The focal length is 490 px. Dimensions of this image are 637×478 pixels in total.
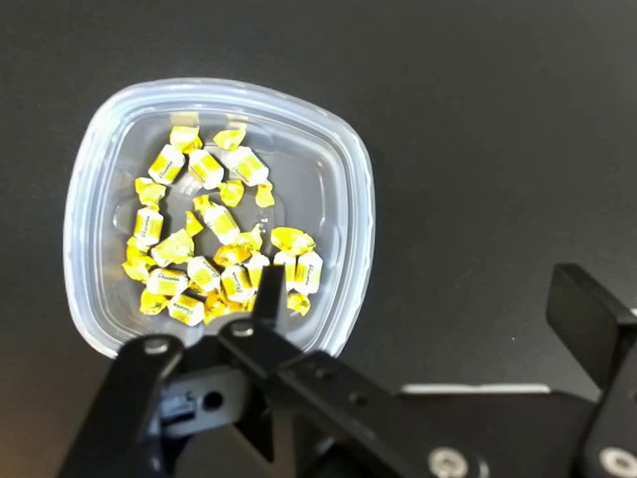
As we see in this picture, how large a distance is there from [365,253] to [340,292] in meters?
0.031

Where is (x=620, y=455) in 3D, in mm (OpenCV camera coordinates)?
(43, 31, 69)

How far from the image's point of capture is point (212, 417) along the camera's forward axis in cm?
11.6

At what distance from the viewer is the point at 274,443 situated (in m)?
0.101

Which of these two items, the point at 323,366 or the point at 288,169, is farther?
the point at 288,169

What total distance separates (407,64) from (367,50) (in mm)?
28

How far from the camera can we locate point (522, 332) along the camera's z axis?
1.102 feet

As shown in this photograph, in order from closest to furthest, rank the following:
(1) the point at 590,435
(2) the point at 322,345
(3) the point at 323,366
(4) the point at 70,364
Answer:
(1) the point at 590,435 < (3) the point at 323,366 < (2) the point at 322,345 < (4) the point at 70,364

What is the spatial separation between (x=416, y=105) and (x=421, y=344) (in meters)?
0.165

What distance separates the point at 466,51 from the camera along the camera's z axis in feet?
1.057

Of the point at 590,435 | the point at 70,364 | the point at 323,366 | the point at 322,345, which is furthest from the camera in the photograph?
the point at 70,364

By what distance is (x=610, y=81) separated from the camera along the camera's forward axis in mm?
319

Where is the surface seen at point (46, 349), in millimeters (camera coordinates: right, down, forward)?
(-194, 79, 352)

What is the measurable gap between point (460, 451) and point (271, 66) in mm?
302

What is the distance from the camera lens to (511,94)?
323 millimetres

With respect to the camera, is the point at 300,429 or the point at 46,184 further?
the point at 46,184

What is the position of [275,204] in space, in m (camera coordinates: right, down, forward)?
(-0.029, -0.023, 0.334)

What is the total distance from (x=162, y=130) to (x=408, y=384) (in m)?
0.242

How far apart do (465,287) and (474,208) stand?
0.180 ft

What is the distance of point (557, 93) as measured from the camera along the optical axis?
32.2 centimetres

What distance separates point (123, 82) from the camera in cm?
33.4

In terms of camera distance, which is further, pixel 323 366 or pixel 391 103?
pixel 391 103

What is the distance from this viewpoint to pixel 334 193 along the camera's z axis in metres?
0.321
